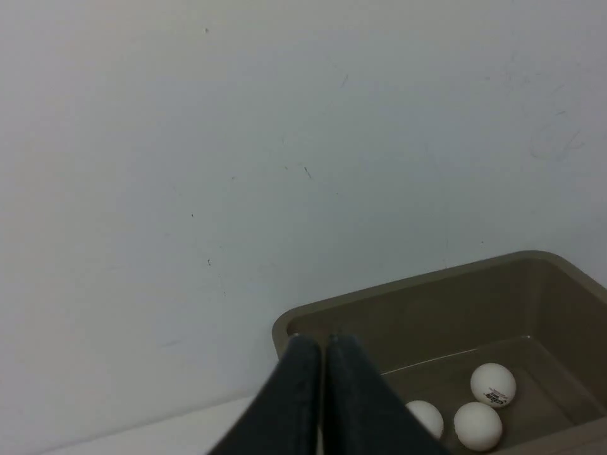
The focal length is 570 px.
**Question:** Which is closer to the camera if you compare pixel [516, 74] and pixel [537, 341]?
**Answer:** pixel [516, 74]

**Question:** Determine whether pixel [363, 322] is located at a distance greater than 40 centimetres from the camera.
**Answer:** yes

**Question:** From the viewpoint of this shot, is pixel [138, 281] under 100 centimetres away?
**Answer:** yes

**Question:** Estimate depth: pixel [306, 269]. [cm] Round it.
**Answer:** approximately 54 centimetres

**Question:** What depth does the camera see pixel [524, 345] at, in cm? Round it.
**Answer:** approximately 60 centimetres

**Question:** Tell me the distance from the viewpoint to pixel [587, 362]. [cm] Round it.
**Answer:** approximately 53 centimetres

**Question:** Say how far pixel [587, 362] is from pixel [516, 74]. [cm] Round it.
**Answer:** approximately 27 centimetres

